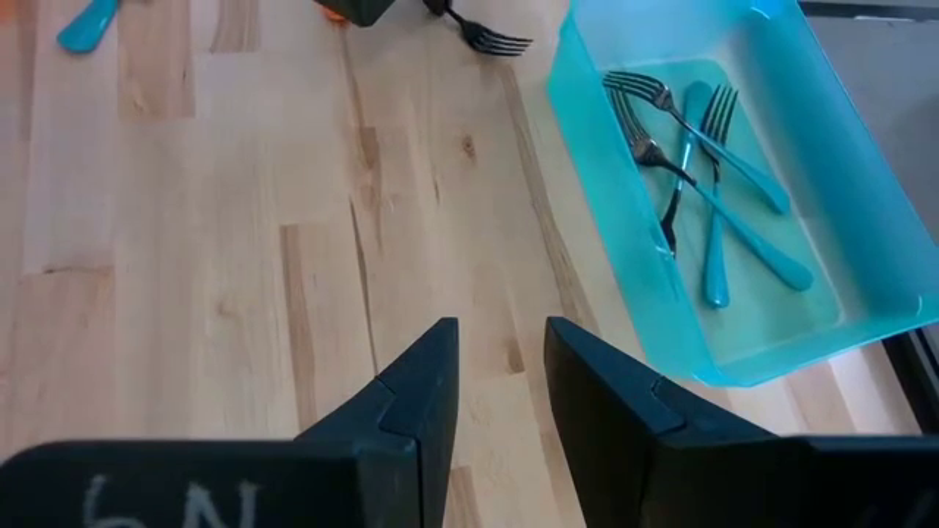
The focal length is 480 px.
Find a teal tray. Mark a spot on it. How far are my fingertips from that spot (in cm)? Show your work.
Where the fingertips would meet: pixel (511, 343), depth ≈ 10.9 cm
Teal tray: pixel (853, 232), depth ≈ 33.6 cm
Ahead = object depth - fingertip depth = 33.6 - 10.9 = 22.7 cm
Right of the fingertips ≈ 26.6 cm
Down from the fingertips ≈ -3.9 cm
Distance = √(ahead² + right² + down²) = √(22.7² + 26.6² + (-3.9)²) = 35.2 cm
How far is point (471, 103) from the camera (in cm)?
34.0
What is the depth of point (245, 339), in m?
0.26
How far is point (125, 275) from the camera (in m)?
0.26
